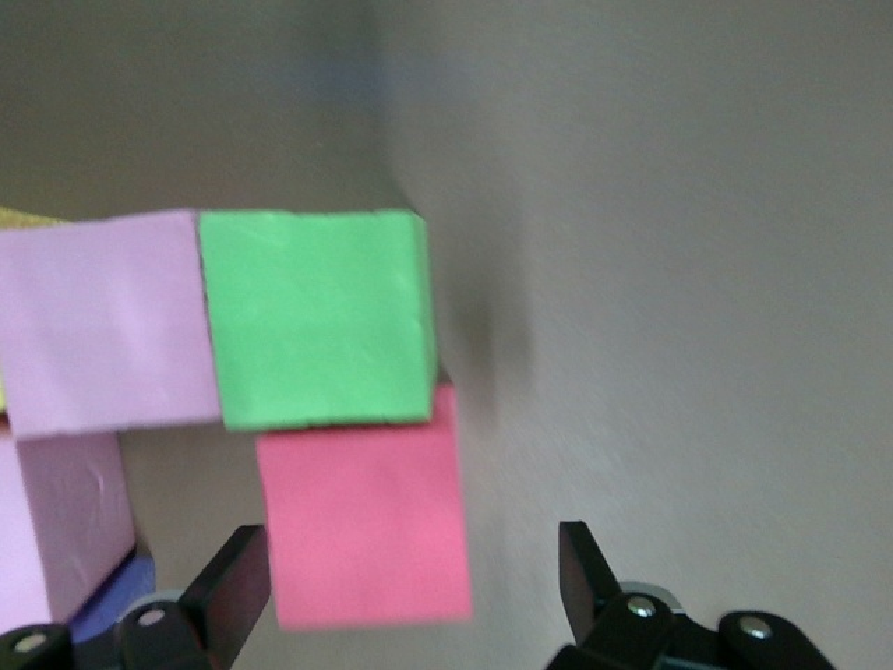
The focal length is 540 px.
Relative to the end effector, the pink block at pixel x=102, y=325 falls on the left.
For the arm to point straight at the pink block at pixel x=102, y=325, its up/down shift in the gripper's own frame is 6.4 cm up.
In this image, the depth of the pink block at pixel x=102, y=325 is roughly 15.0 cm.
